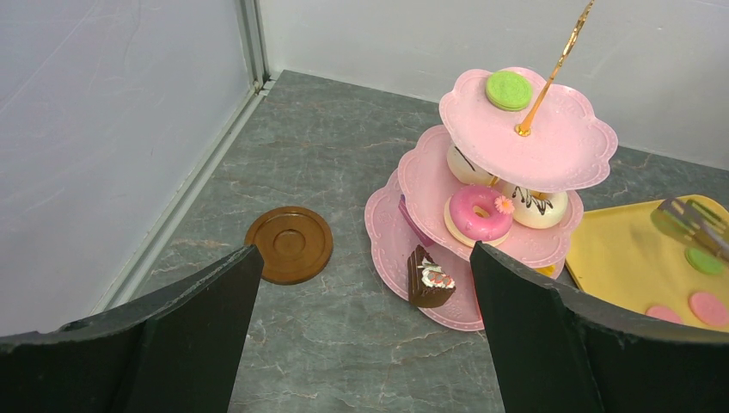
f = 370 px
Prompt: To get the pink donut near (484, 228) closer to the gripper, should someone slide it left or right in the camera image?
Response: left

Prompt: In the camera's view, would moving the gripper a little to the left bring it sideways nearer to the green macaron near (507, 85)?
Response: no

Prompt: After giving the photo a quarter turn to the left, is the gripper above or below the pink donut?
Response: below

